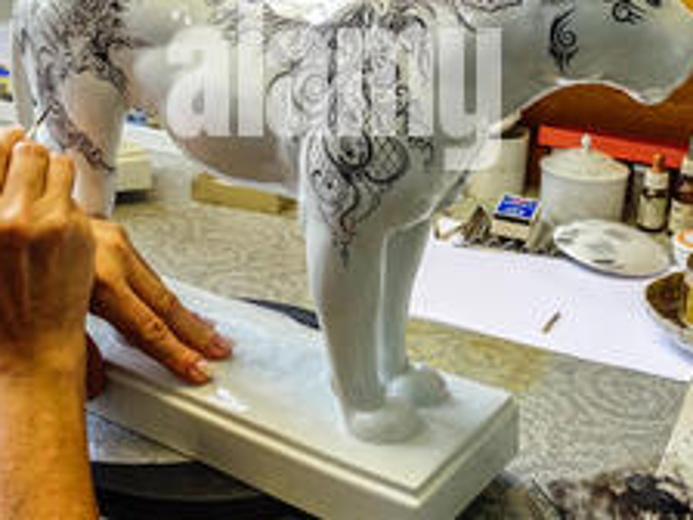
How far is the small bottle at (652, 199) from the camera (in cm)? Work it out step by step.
Edges: (657, 156), (649, 232)
True span: about 10.0 cm
Apparent span = sqrt((657 - 649)^2 + (232 - 156)^2) = 76 px
Focal length: about 940 px
Depth = focal length * true span / apparent span = 940 * 10.0 / 76 = 123.7 cm
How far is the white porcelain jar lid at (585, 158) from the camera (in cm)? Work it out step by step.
Edges: (540, 163), (628, 168)
True span: about 11.5 cm
Apparent span = sqrt((628 - 540)^2 + (168 - 163)^2) = 88 px
Depth = focal length * true span / apparent span = 940 * 11.5 / 88 = 122.8 cm
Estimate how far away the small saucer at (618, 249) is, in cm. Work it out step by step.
Edges: (551, 237), (670, 259)
True span: about 14.6 cm
Apparent span = sqrt((670 - 551)^2 + (259 - 237)^2) = 121 px
Depth = focal length * true span / apparent span = 940 * 14.6 / 121 = 113.4 cm
